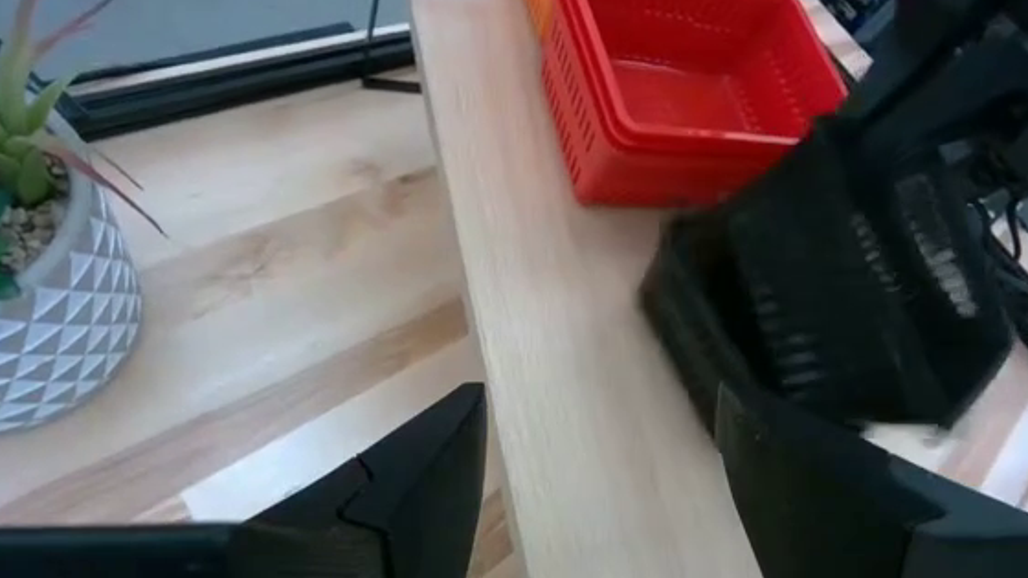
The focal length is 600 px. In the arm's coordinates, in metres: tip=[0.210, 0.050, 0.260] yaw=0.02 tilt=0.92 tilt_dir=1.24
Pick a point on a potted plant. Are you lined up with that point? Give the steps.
Potted plant: at (46, 279)
Where the gripper would land if it went straight down: (368, 553)
Error right in the picture ≈ -0.149 m
Error up in the picture ≈ 0.080 m
Picture right, in the arm's axes = (cos(yaw), sin(yaw)) = (cos(0.02), sin(0.02)) = (1.000, 0.020)
Picture up, in the arm's axes = (-sin(yaw), cos(yaw)) = (-0.020, 1.000)
Move = error right × picture right + error up × picture up = -0.149 × (1.000, 0.020) + 0.080 × (-0.020, 1.000) = (-0.151, 0.077) m
Target = tip + move = (0.210, 0.050) + (-0.151, 0.077) = (0.059, 0.127) m
Distance to move = √((-0.151)² + 0.077²) = 0.169 m
Lined up (within 0.02 m)? 0.169 ≥ 0.02, so no
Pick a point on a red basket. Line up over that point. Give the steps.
Red basket: at (691, 76)
Where the gripper would land if it went straight down: (368, 553)
Error right in the picture ≈ 0.134 m
Error up in the picture ≈ 0.266 m
Picture right, in the arm's axes = (cos(yaw), sin(yaw)) = (cos(0.02), sin(0.02)) = (1.000, 0.020)
Picture up, in the arm's axes = (-sin(yaw), cos(yaw)) = (-0.020, 1.000)
Move = error right × picture right + error up × picture up = 0.134 × (1.000, 0.020) + 0.266 × (-0.020, 1.000) = (0.129, 0.269) m
Target = tip + move = (0.210, 0.050) + (0.129, 0.269) = (0.339, 0.319) m
Distance to move = √(0.129² + 0.269²) = 0.298 m
Lined up before the move (within 0.02 m)? 0.298 ≥ 0.02, so no
